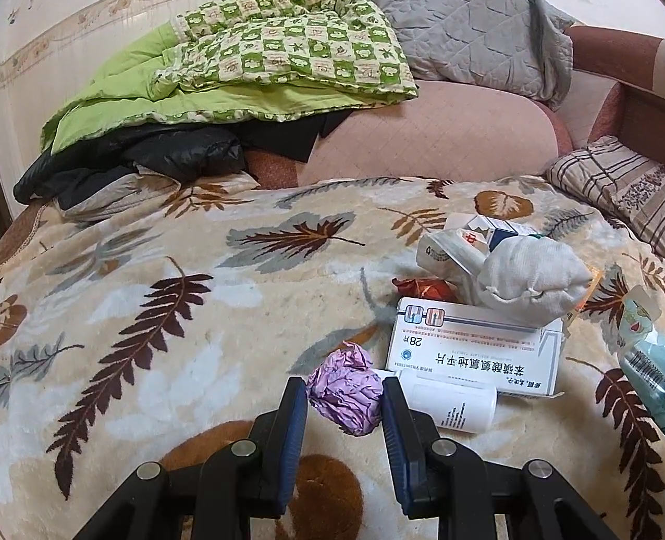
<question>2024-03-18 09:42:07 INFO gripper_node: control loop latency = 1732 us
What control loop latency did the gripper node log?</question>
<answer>The logged control loop latency was 1732 us.</answer>
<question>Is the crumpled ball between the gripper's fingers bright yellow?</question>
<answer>No, it's purple.</answer>
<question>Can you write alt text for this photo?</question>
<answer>A black two-fingered gripper reaches over a leaf-patterned blanket with a small pile of packages and other items on it.</answer>
<question>Give me the direct distance from the point at 471,356 to the leaf-patterned blanket at 138,322. Tell me briefly.</question>
<answer>Around 25.3 cm, point to point.</answer>
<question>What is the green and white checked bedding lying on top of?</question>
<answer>It is lying on top of dark, bunched-up fabric at the back of the bed or sofa.</answer>
